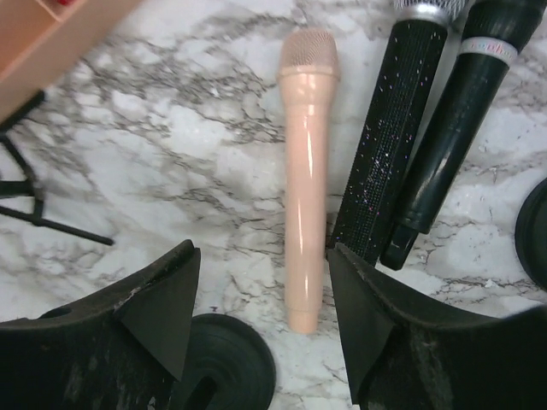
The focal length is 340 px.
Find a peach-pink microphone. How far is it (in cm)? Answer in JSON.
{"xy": [308, 76], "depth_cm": 23.6}
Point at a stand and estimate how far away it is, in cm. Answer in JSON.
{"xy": [29, 187], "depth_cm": 30.6}
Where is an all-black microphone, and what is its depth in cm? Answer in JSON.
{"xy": [500, 26], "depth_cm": 22.1}
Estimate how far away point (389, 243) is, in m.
0.256
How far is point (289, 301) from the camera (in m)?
0.270
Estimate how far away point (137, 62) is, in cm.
30.3
